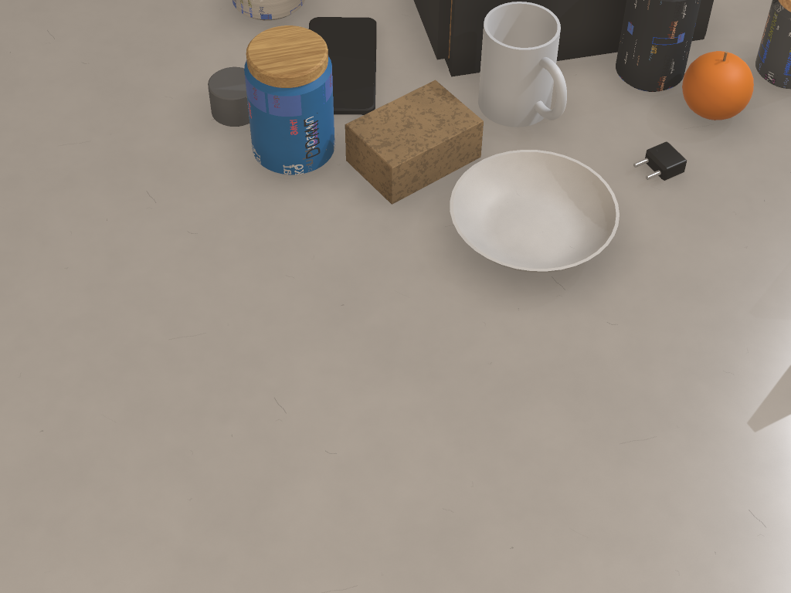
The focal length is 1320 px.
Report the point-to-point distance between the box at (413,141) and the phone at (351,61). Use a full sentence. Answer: The straight-line distance between the box at (413,141) and the phone at (351,61) is 0.18 m.
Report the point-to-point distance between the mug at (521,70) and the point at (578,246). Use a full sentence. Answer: The straight-line distance between the mug at (521,70) and the point at (578,246) is 0.18 m.
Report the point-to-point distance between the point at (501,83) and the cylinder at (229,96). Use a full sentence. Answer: The straight-line distance between the point at (501,83) and the cylinder at (229,96) is 0.26 m.
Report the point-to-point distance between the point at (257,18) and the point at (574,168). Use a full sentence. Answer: The straight-line distance between the point at (257,18) and the point at (574,168) is 0.39 m.
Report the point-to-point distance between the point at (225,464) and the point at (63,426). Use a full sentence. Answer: The straight-line distance between the point at (225,464) and the point at (63,426) is 0.14 m.
